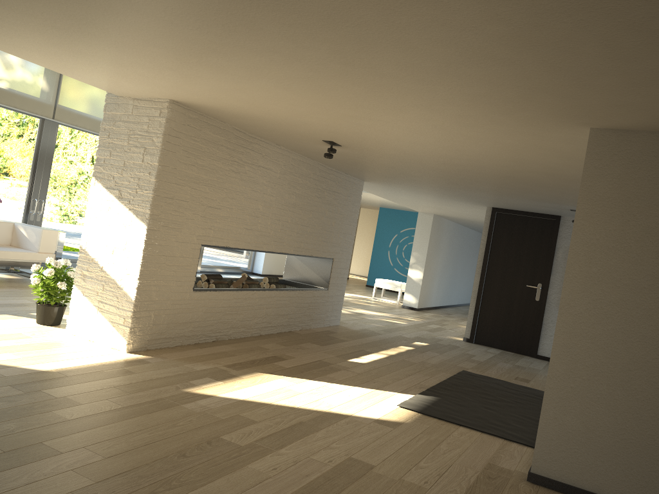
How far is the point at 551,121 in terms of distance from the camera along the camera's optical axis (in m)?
3.11

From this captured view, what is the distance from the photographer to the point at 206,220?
491 centimetres

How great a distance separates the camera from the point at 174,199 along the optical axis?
453 centimetres

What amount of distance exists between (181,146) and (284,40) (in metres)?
2.20

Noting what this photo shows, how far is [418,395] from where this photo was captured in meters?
4.53

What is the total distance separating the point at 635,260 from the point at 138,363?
3269 mm

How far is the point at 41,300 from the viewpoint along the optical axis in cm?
474

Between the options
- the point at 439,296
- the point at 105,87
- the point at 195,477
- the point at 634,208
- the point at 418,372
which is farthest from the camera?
the point at 439,296

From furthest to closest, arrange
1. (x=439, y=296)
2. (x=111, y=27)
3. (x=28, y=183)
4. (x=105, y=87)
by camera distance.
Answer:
(x=439, y=296), (x=28, y=183), (x=105, y=87), (x=111, y=27)

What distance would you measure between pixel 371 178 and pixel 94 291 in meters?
3.75

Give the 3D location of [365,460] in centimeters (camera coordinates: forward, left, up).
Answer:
(299, -19, -116)

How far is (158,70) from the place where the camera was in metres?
3.49

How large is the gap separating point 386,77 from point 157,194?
226 centimetres

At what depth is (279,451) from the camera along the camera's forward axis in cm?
293

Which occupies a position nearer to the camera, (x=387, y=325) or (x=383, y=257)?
(x=387, y=325)

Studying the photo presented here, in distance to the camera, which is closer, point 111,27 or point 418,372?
point 111,27

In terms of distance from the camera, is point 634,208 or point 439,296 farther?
point 439,296

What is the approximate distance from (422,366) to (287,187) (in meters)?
2.30

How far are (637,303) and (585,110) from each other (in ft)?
3.34

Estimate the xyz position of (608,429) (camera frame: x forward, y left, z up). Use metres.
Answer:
(2.94, -1.44, -0.98)

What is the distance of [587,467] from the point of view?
298 cm

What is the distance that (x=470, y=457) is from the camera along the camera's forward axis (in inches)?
131

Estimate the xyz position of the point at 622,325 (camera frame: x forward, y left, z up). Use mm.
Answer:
(2952, -1516, -446)
